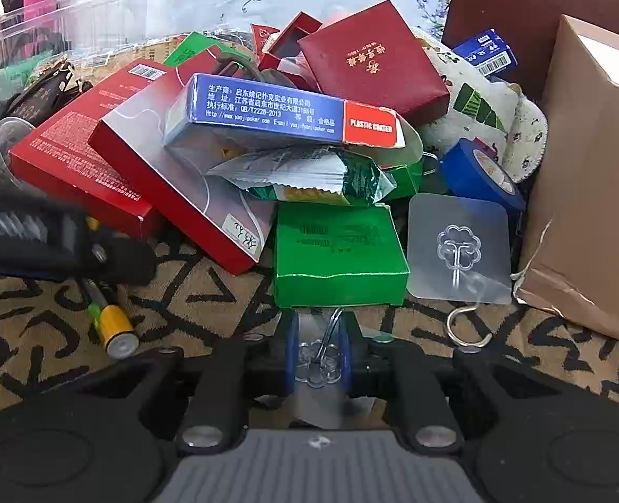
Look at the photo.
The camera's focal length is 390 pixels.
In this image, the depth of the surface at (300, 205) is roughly 215 mm.
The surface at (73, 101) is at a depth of 209 mm.
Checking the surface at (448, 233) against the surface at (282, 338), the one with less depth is the surface at (282, 338).
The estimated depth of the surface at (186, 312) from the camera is 174 mm.
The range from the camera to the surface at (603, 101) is 103 mm.
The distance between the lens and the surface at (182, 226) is 181 mm.
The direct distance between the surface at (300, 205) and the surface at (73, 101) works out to 164 mm.
